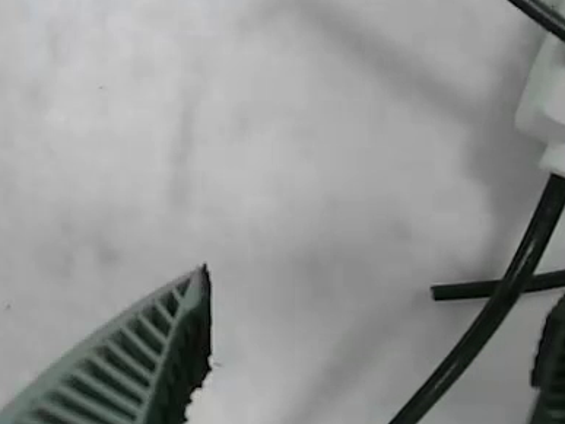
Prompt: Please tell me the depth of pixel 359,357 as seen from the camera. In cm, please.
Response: around 15.1 cm

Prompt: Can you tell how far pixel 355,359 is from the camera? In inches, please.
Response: around 6.0 in

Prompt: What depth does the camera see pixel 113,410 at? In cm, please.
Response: around 9.3 cm

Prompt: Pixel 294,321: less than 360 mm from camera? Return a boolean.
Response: true

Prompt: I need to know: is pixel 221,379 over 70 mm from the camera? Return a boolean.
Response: true

